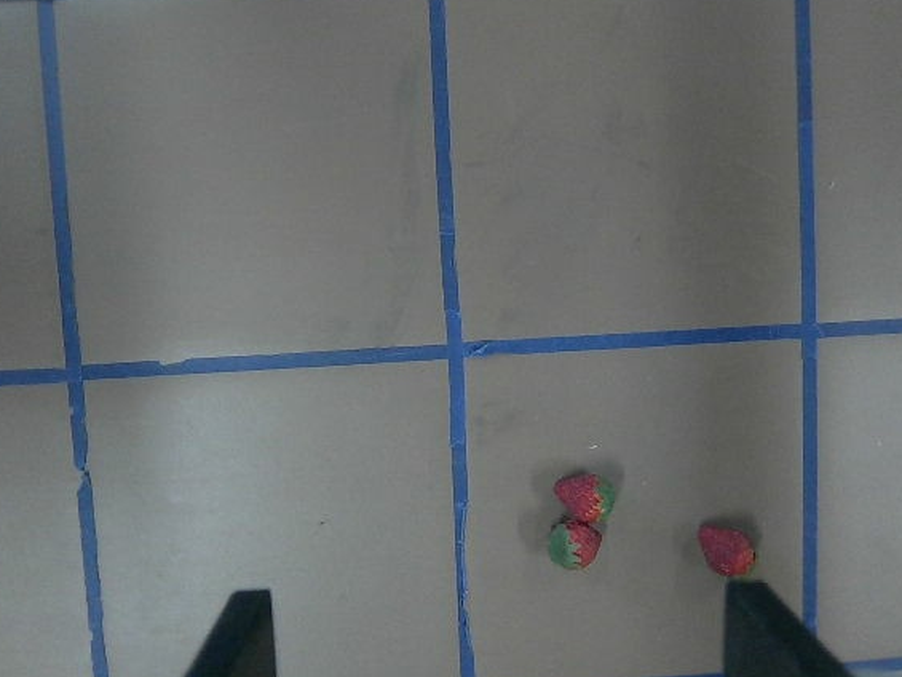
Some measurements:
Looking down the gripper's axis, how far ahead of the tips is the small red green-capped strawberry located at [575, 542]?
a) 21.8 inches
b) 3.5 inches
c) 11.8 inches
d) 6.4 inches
c)
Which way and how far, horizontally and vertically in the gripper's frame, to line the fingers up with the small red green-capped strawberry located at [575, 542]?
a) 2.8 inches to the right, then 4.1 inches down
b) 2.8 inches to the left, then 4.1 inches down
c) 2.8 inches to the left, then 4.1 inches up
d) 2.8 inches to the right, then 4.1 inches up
a)
